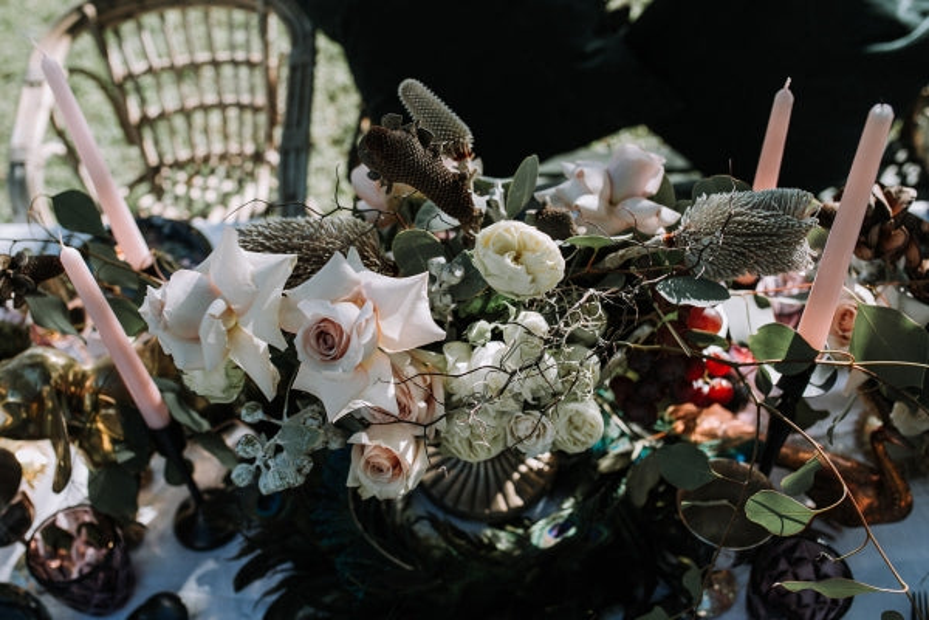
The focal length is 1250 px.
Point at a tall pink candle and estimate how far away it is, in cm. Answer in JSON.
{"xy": [844, 228], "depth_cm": 94.3}
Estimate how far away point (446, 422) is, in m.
0.992
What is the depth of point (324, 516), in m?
1.211
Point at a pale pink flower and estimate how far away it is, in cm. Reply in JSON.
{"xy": [223, 312], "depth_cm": 91.4}
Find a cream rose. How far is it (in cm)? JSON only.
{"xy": [355, 332], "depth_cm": 88.5}
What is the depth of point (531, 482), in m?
1.245
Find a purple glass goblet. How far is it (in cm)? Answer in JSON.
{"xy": [82, 560], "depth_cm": 116.3}
